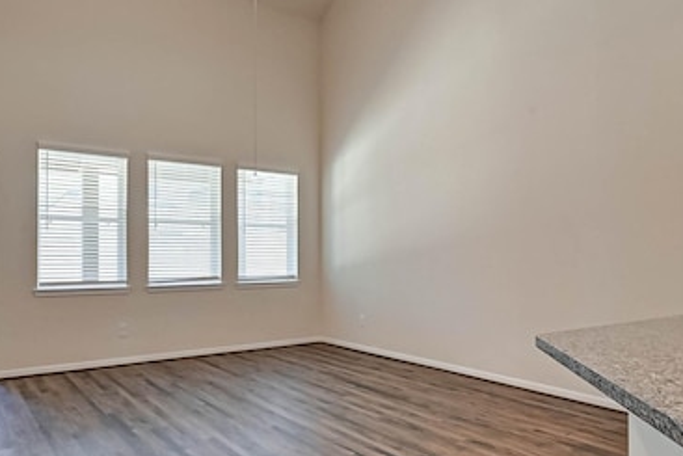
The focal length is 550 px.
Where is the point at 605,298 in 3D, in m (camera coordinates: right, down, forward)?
(1.94, 0.52, 4.00)

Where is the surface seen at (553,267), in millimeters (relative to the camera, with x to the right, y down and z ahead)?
(1685, 316, 4351)

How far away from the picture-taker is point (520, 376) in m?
4.56

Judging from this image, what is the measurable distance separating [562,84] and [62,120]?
15.4ft

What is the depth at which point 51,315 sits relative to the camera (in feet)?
17.8

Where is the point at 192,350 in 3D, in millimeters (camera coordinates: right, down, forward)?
(-1681, 1398, 6208)

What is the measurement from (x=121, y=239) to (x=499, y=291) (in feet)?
12.8

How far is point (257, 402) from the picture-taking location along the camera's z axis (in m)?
4.27

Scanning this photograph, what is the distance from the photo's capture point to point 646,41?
151 inches

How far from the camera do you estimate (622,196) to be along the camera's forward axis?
394 cm

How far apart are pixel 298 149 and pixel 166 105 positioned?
1.73 meters

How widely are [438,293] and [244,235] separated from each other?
2.57 m

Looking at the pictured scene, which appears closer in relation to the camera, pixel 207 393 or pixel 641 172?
pixel 641 172

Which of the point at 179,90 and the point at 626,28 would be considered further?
the point at 179,90

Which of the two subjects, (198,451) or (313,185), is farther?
(313,185)

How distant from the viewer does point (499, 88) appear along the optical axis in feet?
15.8

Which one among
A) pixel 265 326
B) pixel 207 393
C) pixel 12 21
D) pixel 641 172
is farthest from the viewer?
pixel 265 326

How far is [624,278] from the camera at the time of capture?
390cm

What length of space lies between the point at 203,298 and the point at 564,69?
14.4ft

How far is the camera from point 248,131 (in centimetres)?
674

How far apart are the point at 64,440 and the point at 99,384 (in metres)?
1.51

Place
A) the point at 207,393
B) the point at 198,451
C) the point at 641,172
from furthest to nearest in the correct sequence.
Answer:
the point at 207,393
the point at 641,172
the point at 198,451

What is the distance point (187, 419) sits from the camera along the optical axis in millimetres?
3847
